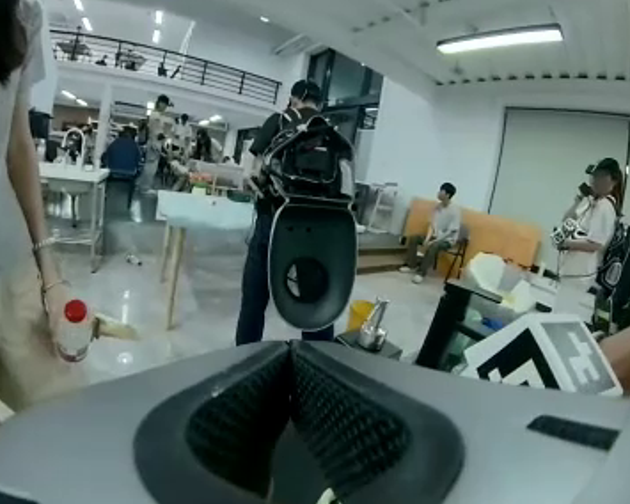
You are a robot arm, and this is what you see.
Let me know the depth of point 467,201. I'd say 403 cm.
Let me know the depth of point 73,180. I'd say 157 cm.
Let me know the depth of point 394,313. I'd say 268 cm.
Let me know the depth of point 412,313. I'd say 273 cm.
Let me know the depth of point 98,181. I'd say 169 cm.
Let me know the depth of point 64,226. I'd say 194 cm.
